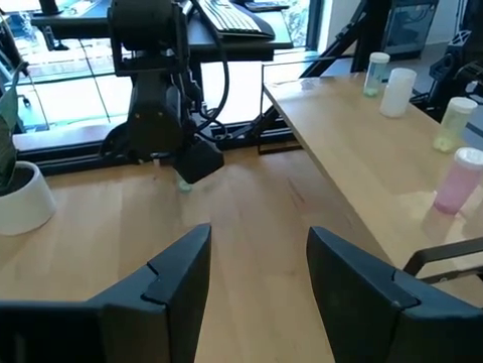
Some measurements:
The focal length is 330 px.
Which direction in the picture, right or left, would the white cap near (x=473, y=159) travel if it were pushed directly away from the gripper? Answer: right
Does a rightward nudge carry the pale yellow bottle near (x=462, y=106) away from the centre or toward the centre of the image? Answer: away from the centre
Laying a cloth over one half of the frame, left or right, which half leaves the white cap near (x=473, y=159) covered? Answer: right
